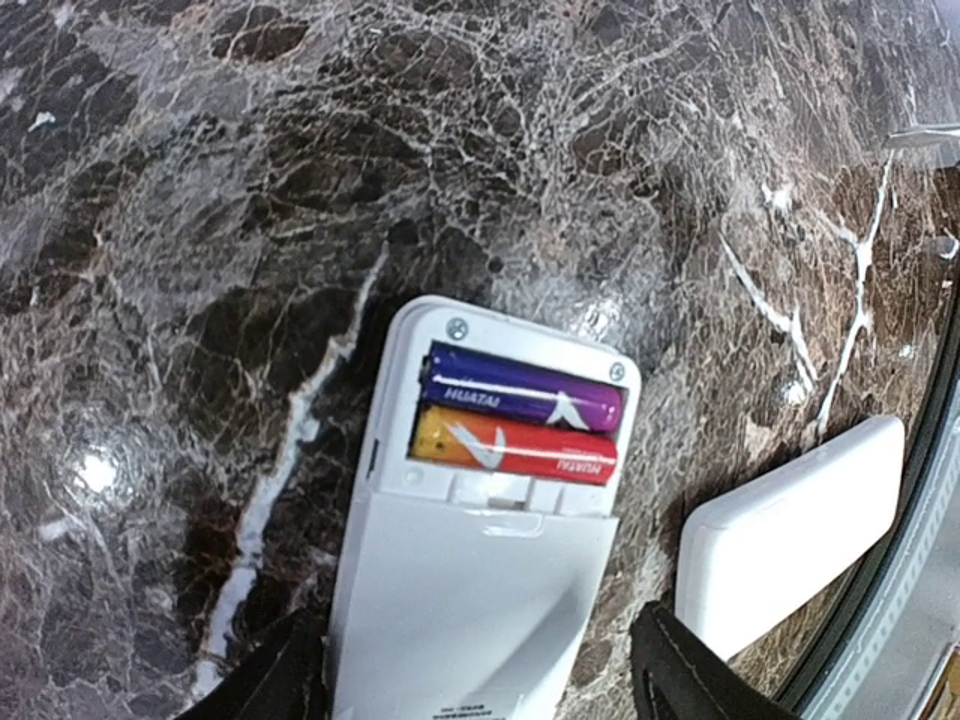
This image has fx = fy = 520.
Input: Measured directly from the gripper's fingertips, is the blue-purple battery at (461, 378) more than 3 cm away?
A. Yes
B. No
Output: A. Yes
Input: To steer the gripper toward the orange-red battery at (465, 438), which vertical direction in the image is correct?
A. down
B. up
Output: B. up
